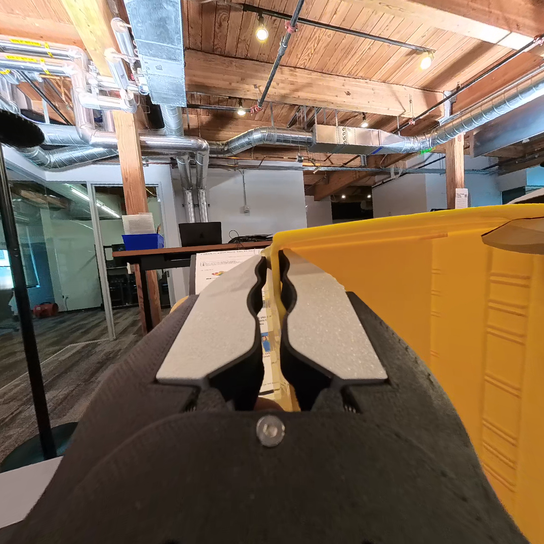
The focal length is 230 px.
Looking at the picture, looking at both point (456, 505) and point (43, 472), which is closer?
point (456, 505)

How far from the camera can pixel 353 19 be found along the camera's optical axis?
2384mm

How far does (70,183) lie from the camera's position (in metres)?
3.336

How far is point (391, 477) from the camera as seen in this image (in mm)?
43

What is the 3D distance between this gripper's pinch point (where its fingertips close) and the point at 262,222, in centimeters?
481.7

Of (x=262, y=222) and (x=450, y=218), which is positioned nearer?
(x=450, y=218)

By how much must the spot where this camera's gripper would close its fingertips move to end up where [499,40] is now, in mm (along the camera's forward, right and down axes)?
(2227, 2366, -2392)

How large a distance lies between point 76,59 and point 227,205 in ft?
9.020

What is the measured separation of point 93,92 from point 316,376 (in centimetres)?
301.7

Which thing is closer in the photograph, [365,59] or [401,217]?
[401,217]

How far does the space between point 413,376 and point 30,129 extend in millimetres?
2029

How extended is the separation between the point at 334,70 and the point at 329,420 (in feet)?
13.564

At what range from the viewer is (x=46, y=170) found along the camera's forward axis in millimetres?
3228

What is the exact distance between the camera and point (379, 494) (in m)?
0.041

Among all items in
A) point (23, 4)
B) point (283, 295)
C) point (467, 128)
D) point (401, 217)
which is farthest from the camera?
point (467, 128)

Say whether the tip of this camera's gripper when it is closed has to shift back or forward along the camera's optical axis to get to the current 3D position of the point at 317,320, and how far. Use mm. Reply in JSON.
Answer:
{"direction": "back", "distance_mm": 62}

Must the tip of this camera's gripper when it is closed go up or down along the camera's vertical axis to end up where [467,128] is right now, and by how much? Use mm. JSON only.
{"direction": "up", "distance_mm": 2082}

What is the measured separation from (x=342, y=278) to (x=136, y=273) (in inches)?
105.35

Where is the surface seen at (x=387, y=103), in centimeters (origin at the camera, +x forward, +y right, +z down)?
(338.4, 171.6, -249.8)

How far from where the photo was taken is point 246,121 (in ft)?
12.959

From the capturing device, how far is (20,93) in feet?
9.602

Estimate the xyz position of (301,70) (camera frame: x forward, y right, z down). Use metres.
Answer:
(2.954, 0.376, -2.602)

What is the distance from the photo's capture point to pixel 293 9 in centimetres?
225.4

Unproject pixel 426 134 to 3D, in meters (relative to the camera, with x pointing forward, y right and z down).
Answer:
(3.763, 2.549, -2.273)

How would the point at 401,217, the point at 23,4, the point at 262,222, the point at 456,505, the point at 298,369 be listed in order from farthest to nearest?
the point at 262,222, the point at 23,4, the point at 401,217, the point at 298,369, the point at 456,505

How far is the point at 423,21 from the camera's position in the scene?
210.0 centimetres

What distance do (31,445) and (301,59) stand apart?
4.348 meters
